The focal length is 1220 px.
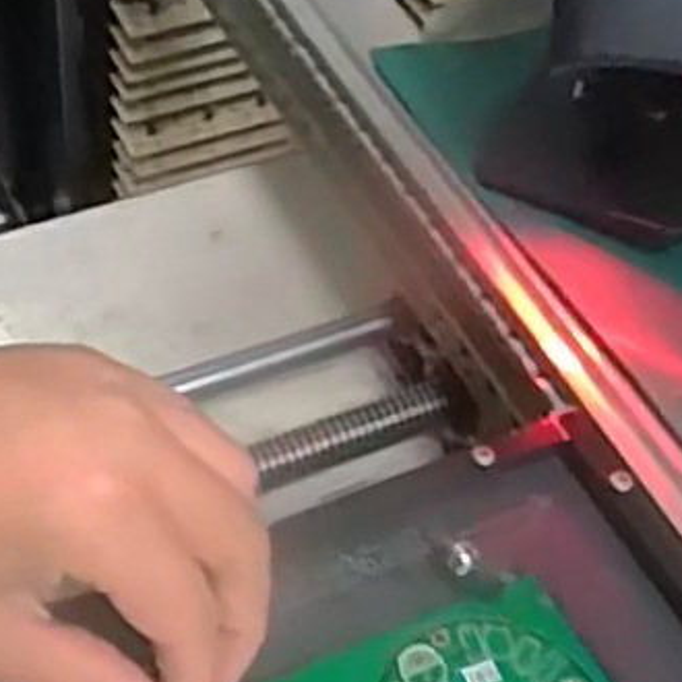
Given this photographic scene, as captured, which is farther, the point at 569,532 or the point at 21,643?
the point at 569,532

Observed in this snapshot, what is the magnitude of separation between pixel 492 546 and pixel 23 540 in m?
0.16

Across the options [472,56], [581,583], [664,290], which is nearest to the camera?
[581,583]

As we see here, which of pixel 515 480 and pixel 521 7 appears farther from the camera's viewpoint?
pixel 521 7

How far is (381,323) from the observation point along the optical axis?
52.4 cm

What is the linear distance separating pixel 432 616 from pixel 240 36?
1.031 feet

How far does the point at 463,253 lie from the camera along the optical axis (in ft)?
1.52

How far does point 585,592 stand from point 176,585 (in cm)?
14.6

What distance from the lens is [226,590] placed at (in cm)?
31.6

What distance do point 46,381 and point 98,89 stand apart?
0.66m

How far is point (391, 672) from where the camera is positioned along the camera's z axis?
35.6 centimetres

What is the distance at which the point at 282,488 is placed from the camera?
0.50 m

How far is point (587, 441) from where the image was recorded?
1.336 ft

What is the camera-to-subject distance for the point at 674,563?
0.39m

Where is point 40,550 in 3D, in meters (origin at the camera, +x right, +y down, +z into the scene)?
(-0.071, 0.050, 0.281)

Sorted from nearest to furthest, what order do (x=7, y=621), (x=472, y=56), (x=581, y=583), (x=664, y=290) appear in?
(x=7, y=621) → (x=581, y=583) → (x=664, y=290) → (x=472, y=56)

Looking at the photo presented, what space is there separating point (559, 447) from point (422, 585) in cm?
6.9

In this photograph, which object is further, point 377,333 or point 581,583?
point 377,333

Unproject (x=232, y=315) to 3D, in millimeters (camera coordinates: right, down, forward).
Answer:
(-51, -12, 574)

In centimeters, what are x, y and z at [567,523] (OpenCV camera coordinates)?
(7.2, 5.9, 39.9)

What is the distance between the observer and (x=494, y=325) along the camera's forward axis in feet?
1.49

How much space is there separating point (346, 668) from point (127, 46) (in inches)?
20.92

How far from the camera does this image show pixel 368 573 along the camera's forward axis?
14.73 inches
